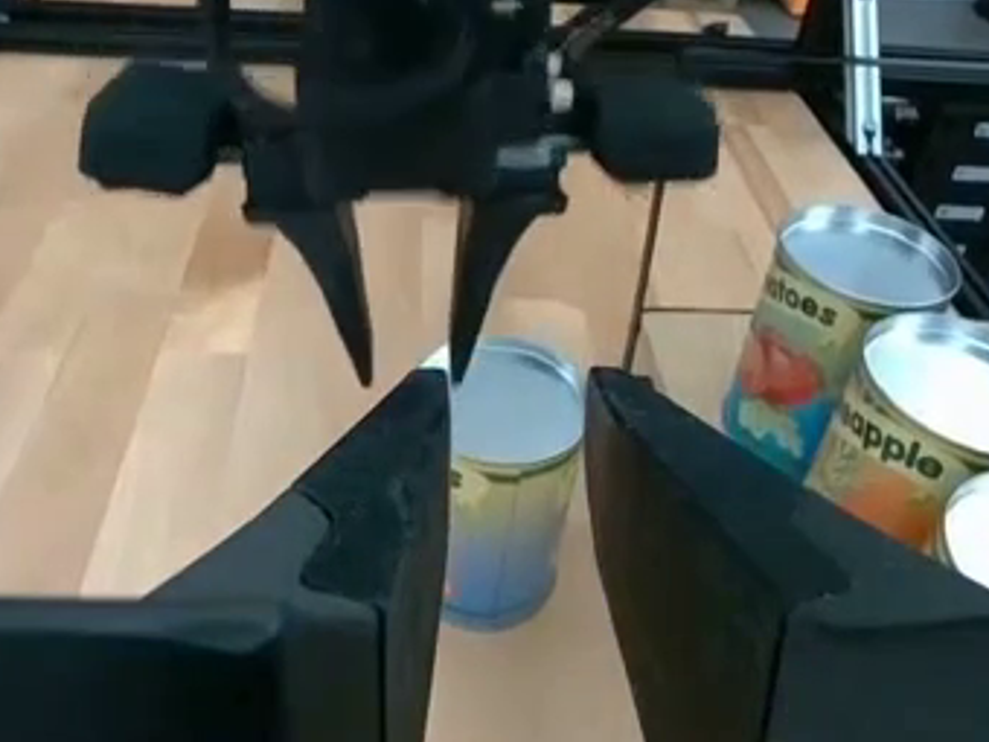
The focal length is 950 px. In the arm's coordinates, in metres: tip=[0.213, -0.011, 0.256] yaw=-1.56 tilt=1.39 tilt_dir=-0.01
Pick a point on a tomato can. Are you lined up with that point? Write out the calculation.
Tomato can: pixel (516, 400)
Where the gripper would land if lowered straight down: below the image
Offset right in the image: about 0.037 m
Offset up in the image: about 0.188 m
Image right, in the arm's axes = (cos(yaw), sin(yaw)) = (cos(-1.56), sin(-1.56)) = (0.011, -1.000)
Image up, in the arm's axes = (-sin(yaw), cos(yaw)) = (1.000, 0.011)
Move = offset right * image right + offset up * image up = 0.037 * (0.011, -1.000) + 0.188 * (1.000, 0.011) = (0.188, -0.035) m
Goal = tip + move = (0.213, -0.011) + (0.188, -0.035) = (0.401, -0.046) m
Length of the move = sqrt(0.188^2 + (-0.035)^2) = 0.191 m
Lined up (within 0.02 m)? 0.191 >= 0.02, so no
